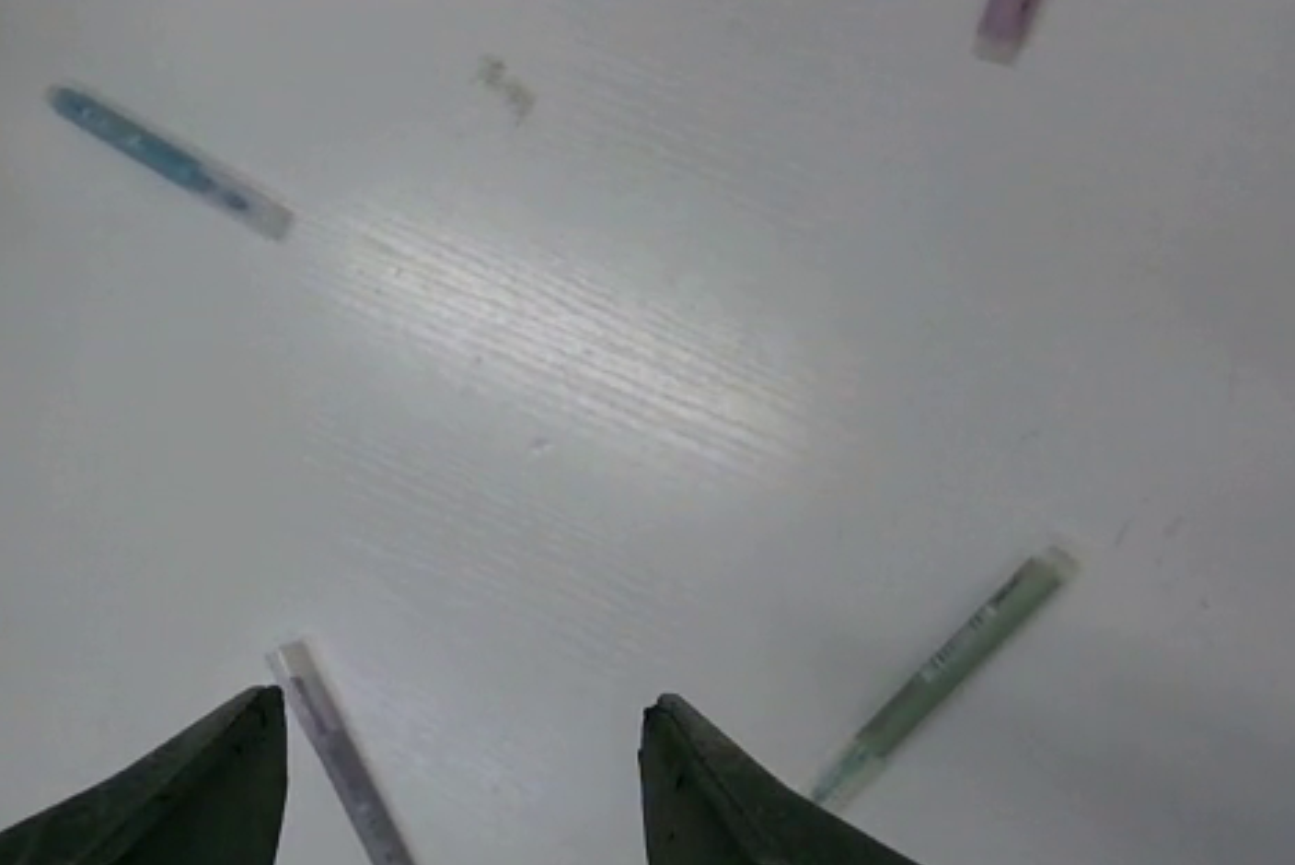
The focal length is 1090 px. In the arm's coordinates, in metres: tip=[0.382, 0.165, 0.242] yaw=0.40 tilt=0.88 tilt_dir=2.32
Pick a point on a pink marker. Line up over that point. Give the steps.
Pink marker: pixel (1020, 4)
Spot straight below the gripper: (744, 595)
Error right in the image ~ 0.077 m
Error up in the image ~ 0.174 m
Image right, in the arm's axes = (cos(yaw), sin(yaw)) = (cos(0.40), sin(0.40)) = (0.921, 0.389)
Image up, in the arm's axes = (-sin(yaw), cos(yaw)) = (-0.389, 0.921)
Move = error right * image right + error up * image up = 0.077 * (0.921, 0.389) + 0.174 * (-0.389, 0.921) = (0.003, 0.190) m
Goal = tip + move = (0.382, 0.165) + (0.003, 0.190) = (0.385, 0.355) m
Distance to move = sqrt(0.003**2 + 0.190**2) = 0.190 m
Lined up already (within 0.02 m)? 0.190 >= 0.02, so no
